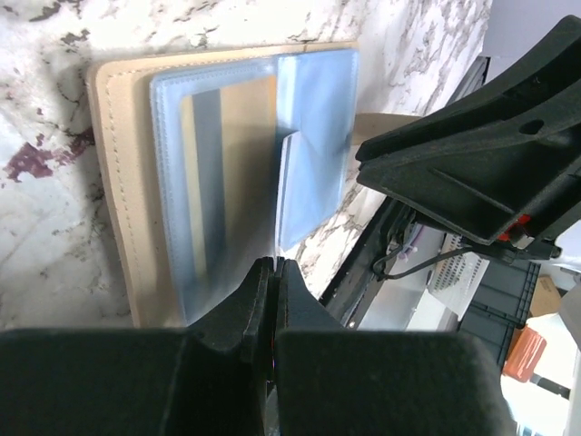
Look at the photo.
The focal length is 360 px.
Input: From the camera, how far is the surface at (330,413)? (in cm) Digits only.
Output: 2.9
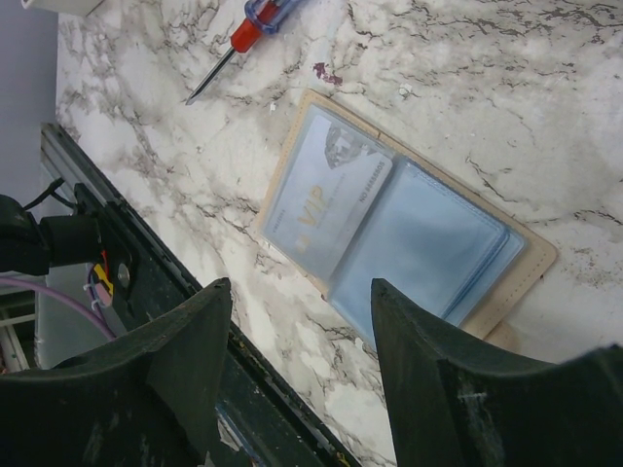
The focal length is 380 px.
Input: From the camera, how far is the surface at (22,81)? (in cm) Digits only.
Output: 58.8
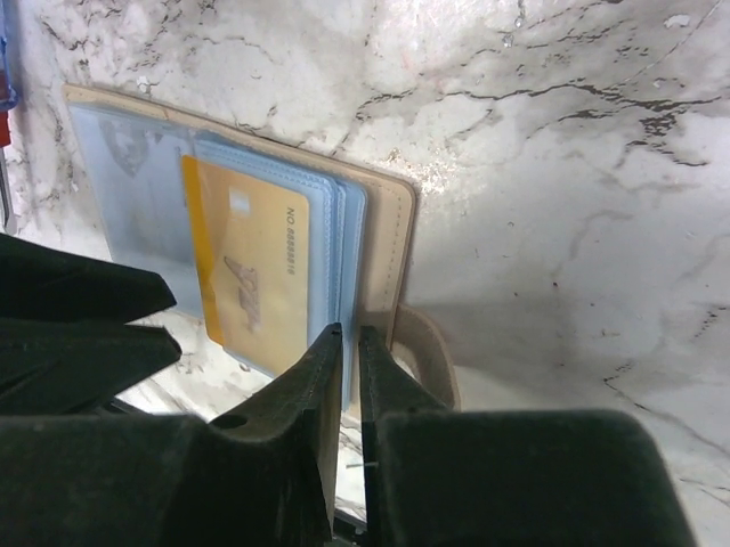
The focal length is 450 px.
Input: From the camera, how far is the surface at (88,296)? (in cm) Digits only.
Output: 16.3
